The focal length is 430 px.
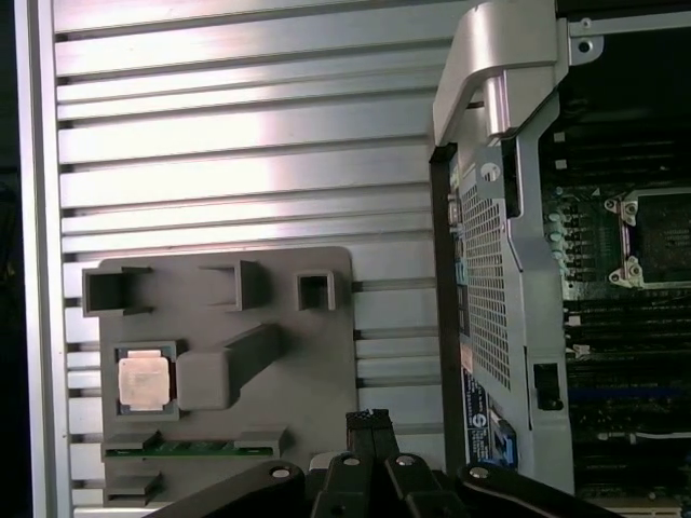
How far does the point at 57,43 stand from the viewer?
38.4cm

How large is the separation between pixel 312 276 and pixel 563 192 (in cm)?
20.0

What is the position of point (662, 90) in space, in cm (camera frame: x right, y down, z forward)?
(20.0, -10.9, 26.6)

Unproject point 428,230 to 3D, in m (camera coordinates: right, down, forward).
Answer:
(0.070, -0.027, 0.353)

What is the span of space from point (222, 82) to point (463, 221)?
23.9 cm

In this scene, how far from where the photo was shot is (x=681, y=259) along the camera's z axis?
12.41 inches

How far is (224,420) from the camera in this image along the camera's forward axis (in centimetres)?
35.6

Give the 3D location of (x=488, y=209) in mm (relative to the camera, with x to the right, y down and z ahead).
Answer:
(78, -29, 230)

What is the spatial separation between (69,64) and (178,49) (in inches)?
4.05

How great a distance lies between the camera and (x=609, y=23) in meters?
0.181

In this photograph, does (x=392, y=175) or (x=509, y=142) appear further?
(x=392, y=175)

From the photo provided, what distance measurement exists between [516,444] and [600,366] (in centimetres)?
16.4

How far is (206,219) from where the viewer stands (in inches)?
14.53

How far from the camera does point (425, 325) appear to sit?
35.1 cm

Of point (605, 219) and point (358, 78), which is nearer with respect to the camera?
point (605, 219)

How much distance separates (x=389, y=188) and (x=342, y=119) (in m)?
0.071

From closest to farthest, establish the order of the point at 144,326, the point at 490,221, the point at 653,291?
1. the point at 490,221
2. the point at 653,291
3. the point at 144,326

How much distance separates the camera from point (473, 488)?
0.102 meters

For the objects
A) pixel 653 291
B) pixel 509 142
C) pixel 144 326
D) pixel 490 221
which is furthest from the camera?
pixel 144 326

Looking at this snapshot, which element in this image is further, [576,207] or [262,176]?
[262,176]

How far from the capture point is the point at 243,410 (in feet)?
1.166

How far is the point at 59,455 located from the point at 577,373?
438 mm

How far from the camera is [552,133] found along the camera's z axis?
312 millimetres
